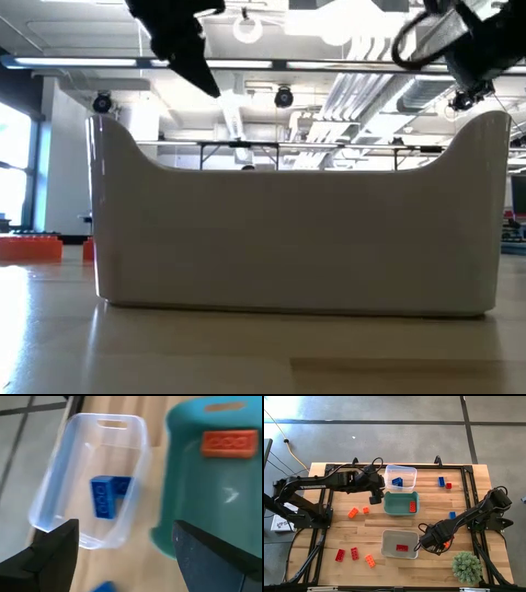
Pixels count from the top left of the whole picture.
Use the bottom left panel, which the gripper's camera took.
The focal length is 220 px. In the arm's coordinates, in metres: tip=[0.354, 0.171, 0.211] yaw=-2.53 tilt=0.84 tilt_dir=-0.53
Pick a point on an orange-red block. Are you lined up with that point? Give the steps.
Orange-red block: at (229, 442)
Going straight down, the gripper lands at: (187, 563)
Gap right in the image ≈ 0.081 m
Gap up in the image ≈ 0.155 m
Image right, in the arm's axes = (cos(yaw), sin(yaw)) = (cos(-2.53), sin(-2.53)) = (-0.819, -0.574)
Image up, in the arm's axes = (-sin(yaw), cos(yaw)) = (0.574, -0.819)
Move = gap right × image right + gap up × image up = 0.081 × (-0.819, -0.574) + 0.155 × (0.574, -0.819) = (0.023, -0.173) m
Goal = tip + move = (0.354, 0.171) + (0.023, -0.173) = (0.377, -0.002) m
Length of the move = √(0.023² + (-0.173)²) = 0.175 m
Lined up (within 0.02 m)? 0.175 ≥ 0.02, so no
